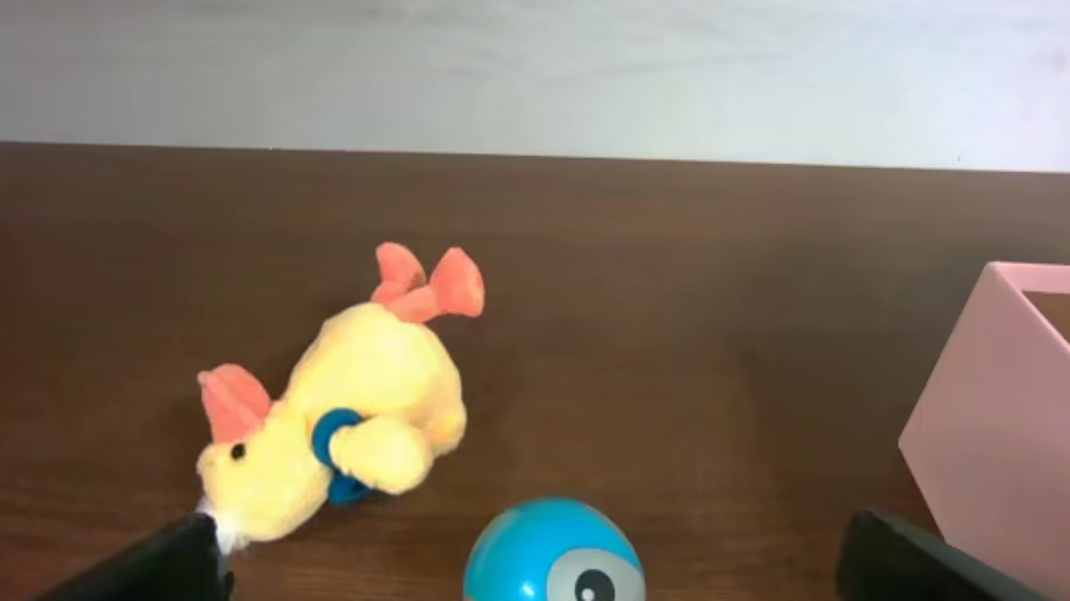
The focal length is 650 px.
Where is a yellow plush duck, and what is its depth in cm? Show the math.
Location: (358, 428)
Opposite edges: (204, 503), (482, 306)
Apparent size = sqrt((482 - 204)^2 + (503 - 306)^2) = 341 px
True size ≈ 13.2 cm
Distance = focal length * true size / apparent size = 650 * 13.2 / 341 = 25.2 cm
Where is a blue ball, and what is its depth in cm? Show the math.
Location: (551, 594)
Opposite edges: (464, 587), (643, 587)
Apparent size = 643 - 464 = 179 px
True size ≈ 5.5 cm
Distance = focal length * true size / apparent size = 650 * 5.5 / 179 = 20.0 cm
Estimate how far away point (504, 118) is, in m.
0.585
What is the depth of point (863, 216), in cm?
50.9
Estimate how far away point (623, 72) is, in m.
0.557
